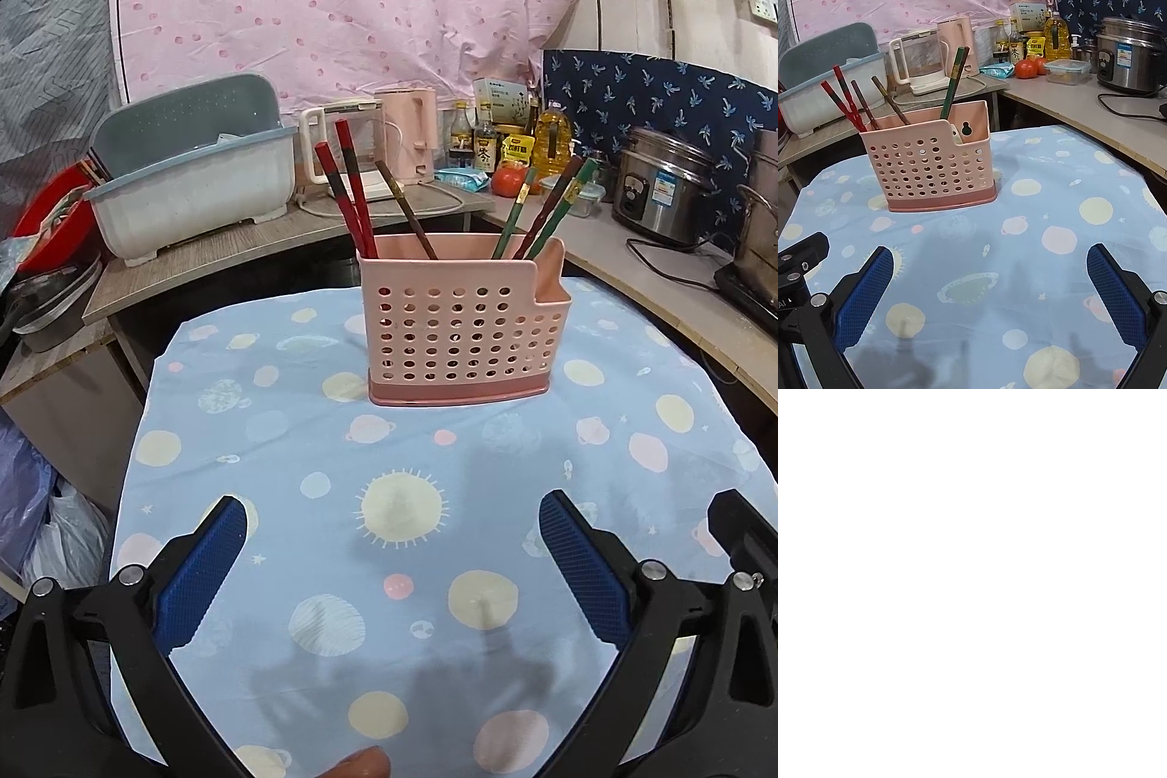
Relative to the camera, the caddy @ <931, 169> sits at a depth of 34.3 cm.
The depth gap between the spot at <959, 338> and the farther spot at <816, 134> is 43.6 cm.
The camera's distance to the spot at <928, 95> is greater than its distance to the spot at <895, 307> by 47.3 cm.
